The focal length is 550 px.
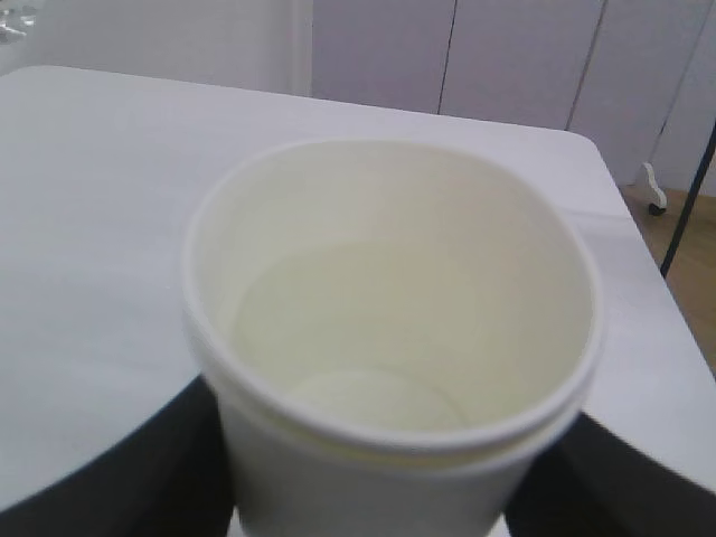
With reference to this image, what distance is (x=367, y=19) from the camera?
1.540 meters

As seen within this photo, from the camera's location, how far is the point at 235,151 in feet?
1.468

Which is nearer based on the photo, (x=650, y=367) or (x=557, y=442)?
(x=557, y=442)

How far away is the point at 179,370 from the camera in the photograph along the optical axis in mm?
245

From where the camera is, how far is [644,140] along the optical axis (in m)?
1.797

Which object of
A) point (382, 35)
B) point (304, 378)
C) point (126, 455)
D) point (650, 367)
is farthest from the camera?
point (382, 35)

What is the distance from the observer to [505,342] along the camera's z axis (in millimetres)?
120

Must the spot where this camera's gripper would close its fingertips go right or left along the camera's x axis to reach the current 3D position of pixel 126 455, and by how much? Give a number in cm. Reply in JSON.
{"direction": "left", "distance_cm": 3.5}

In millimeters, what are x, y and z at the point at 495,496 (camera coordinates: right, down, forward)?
(20, 36, 82)

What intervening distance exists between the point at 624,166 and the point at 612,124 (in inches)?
6.44

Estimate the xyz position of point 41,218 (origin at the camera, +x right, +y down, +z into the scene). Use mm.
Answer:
(-194, -19, 340)

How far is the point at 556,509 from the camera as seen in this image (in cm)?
8.3

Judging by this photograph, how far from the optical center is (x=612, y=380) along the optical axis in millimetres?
262

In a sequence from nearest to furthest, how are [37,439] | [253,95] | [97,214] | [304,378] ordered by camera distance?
1. [304,378]
2. [37,439]
3. [97,214]
4. [253,95]

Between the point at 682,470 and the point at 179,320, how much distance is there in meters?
0.230

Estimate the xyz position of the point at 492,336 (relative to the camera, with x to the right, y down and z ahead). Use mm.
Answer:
(30, 19, 124)

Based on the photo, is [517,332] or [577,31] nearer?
[517,332]

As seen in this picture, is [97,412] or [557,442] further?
[97,412]

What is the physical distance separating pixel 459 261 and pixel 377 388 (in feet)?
0.136

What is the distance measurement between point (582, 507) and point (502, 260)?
0.056 meters

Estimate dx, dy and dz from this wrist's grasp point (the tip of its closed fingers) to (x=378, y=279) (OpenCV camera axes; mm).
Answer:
(3, -25, 16)

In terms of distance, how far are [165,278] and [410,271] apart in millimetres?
204

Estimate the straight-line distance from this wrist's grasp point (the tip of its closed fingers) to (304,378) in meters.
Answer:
0.029

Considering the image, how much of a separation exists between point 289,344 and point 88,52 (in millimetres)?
643

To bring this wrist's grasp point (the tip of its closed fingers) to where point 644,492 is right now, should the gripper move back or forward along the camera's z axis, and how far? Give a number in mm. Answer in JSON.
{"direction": "back", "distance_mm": 51}

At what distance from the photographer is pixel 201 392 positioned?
99 millimetres

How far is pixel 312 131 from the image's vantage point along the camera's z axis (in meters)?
0.501
